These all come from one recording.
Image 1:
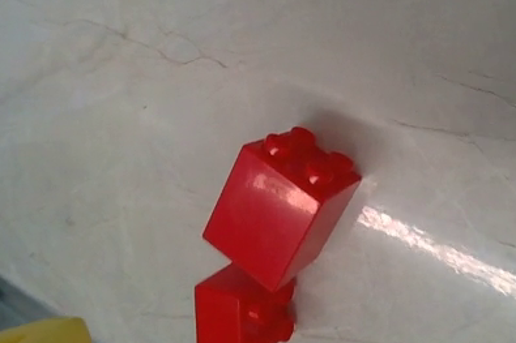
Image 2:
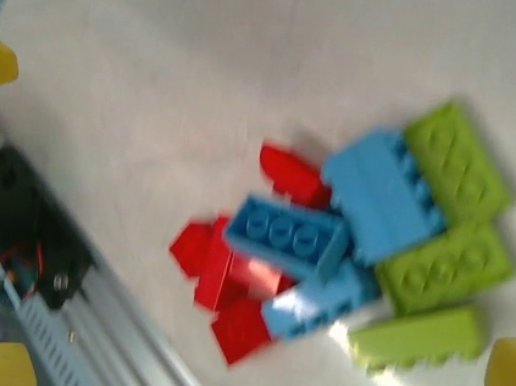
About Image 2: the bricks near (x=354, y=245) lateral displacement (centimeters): right by 5.4
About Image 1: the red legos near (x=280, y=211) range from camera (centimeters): 15.7
